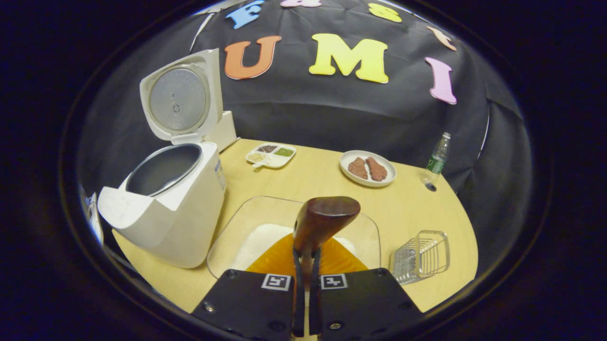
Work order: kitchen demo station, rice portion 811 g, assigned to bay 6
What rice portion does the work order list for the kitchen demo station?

The work order lists a rice portion of 811 g.

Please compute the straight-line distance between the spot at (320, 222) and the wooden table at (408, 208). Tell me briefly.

Best guess: 40.3 cm.

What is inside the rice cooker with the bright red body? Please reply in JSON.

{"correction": "the rice cooker's body is white, not red", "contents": "can't be made out clearly; the inside looks dark"}

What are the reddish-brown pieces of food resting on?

A round white plate

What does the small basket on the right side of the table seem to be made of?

Metal wire

